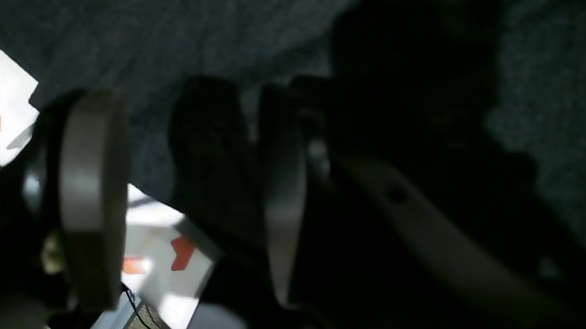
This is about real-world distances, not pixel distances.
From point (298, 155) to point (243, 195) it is 3.5 in.
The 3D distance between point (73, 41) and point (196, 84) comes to 1.9 in.
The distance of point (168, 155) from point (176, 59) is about 1.3 in.
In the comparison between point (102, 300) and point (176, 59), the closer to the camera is point (102, 300).
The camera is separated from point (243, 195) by 6.9 in.
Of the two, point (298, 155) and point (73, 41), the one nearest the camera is point (298, 155).
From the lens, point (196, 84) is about 6.9 in away.
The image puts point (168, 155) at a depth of 6.9 in.
